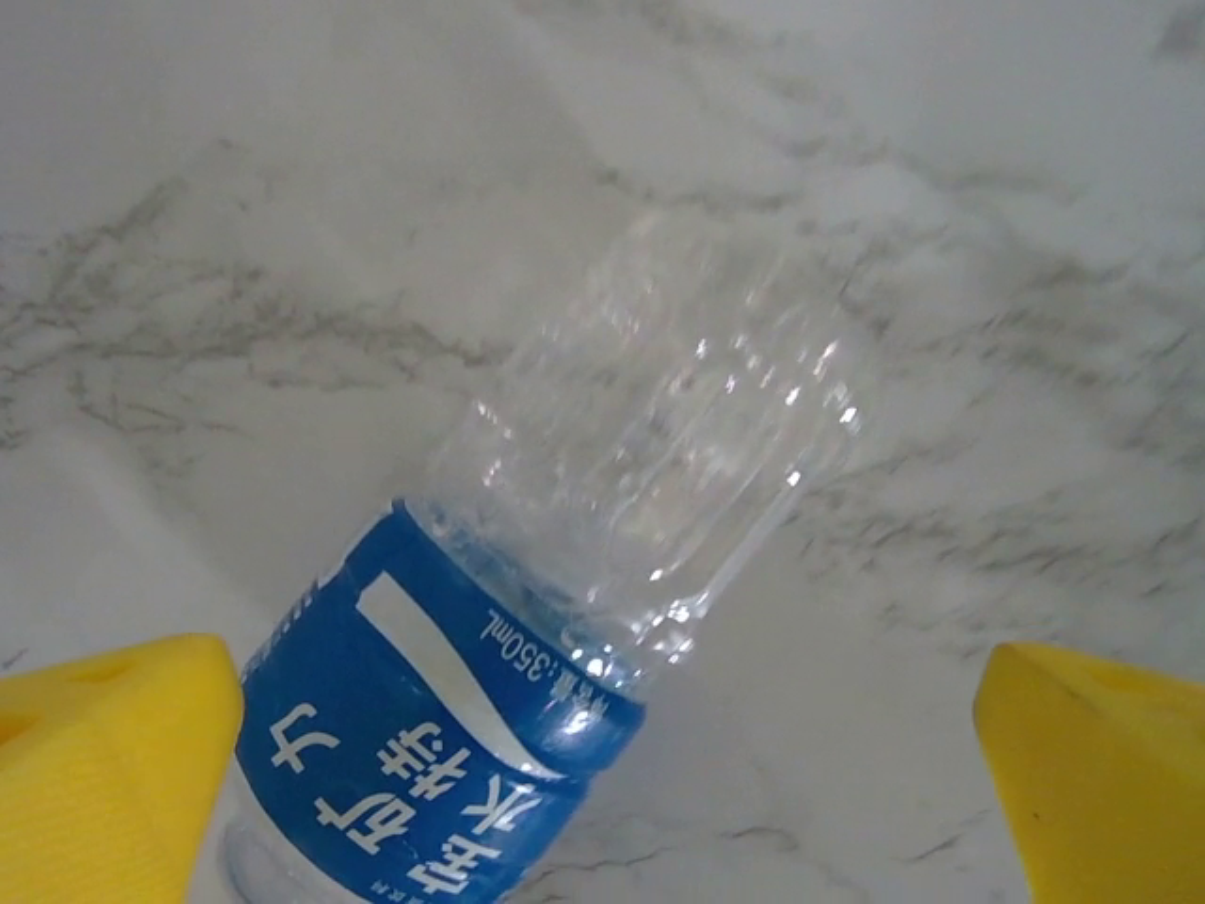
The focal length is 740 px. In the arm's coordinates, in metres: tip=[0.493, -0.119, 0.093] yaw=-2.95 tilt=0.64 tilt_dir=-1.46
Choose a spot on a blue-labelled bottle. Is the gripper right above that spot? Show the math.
Blue-labelled bottle: at (567, 643)
Spot straight below the gripper: (600, 655)
Offset right in the picture ~ -0.006 m
Offset up in the picture ~ 0.002 m
Picture right, in the arm's axes = (cos(yaw), sin(yaw)) = (cos(-2.95), sin(-2.95)) = (-0.982, -0.190)
Picture up, in the arm's axes = (-sin(yaw), cos(yaw)) = (0.190, -0.982)
Move = offset right * picture right + offset up * picture up = -0.006 * (-0.982, -0.190) + 0.002 * (0.190, -0.982) = (0.006, -0.001) m
Goal = tip + move = (0.493, -0.119) + (0.006, -0.001) = (0.499, -0.120) m
Distance to move = sqrt(0.006**2 + (-0.001)**2) = 0.006 m
Lined up (within 0.02 m)? 0.006 < 0.02, so yes
